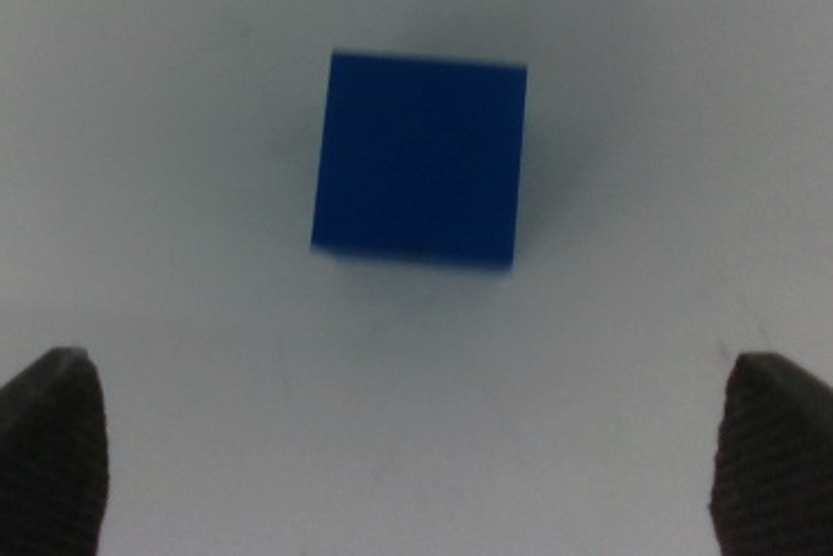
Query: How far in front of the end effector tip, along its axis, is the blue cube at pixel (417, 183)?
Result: 13.5 cm
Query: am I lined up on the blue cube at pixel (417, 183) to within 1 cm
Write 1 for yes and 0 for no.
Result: 0
